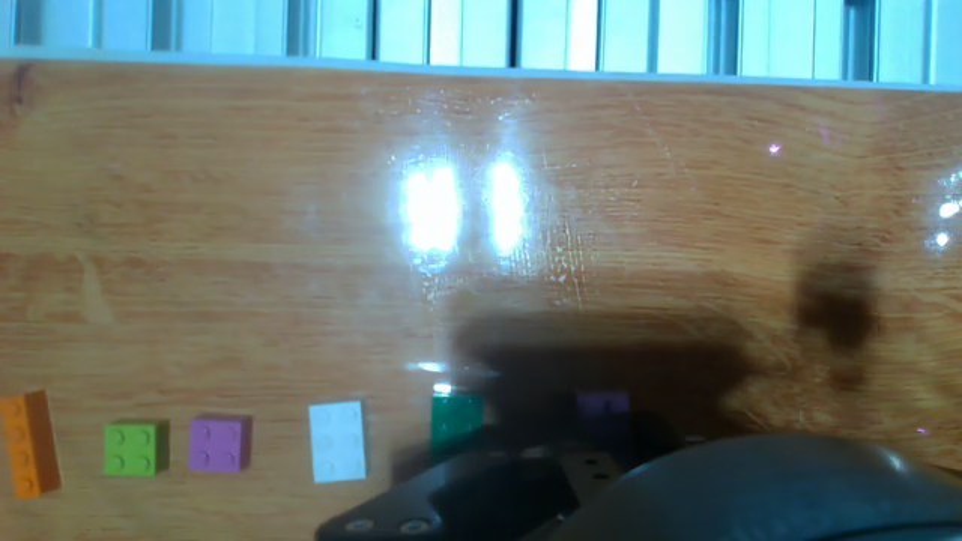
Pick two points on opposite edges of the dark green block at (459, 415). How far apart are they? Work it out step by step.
True span: about 1.6 cm
Endpoints: (432, 415), (483, 415)
Span in the image = 483 - 432 = 51 px
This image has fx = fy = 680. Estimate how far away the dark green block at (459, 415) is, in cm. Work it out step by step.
Distance from the camera = focal length * true span / span in the image = 680 * 1.6 / 51 = 21.3 cm
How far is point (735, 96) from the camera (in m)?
0.222
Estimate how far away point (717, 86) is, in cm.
22.2
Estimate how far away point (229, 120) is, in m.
0.221
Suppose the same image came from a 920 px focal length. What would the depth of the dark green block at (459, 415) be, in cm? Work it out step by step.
Distance from the camera = focal length * true span / span in the image = 920 * 1.6 / 51 = 28.9 cm
